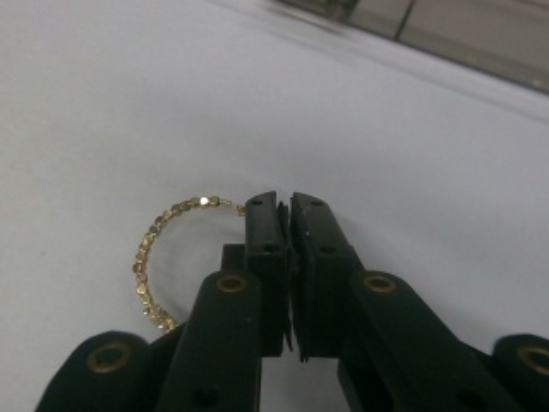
Query: Of point (407, 237) and point (273, 79), which is a longer way from the camera?
Result: Point (273, 79)
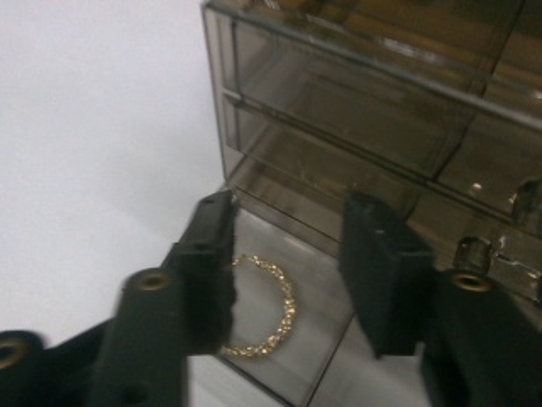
Query: Of point (402, 117) and point (11, 155), which is a longer way from the camera?
Result: Point (11, 155)
